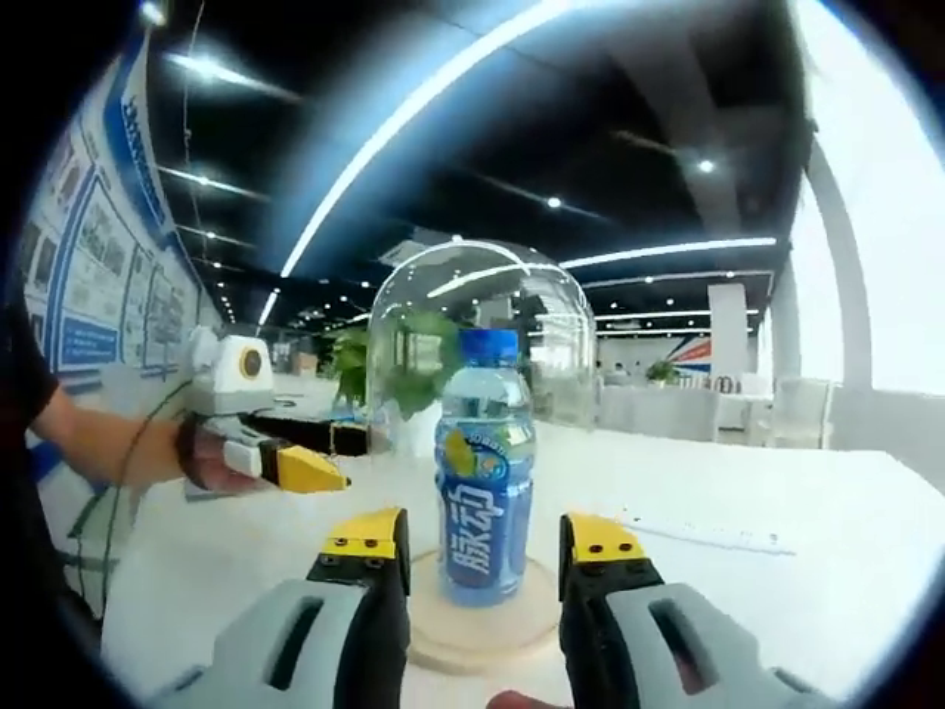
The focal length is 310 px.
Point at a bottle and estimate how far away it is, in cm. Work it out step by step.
Position in the image: (488, 424)
Opposite edges: (437, 468), (532, 468)
Size in the image = 532 − 437 = 95 px
Actual size ≈ 6.2 cm
Distance = focal length × actual size / size in the image = 310 × 6.2 / 95 = 20.2 cm
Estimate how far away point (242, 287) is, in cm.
430.6
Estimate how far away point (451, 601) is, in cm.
19.2
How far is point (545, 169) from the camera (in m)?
2.581
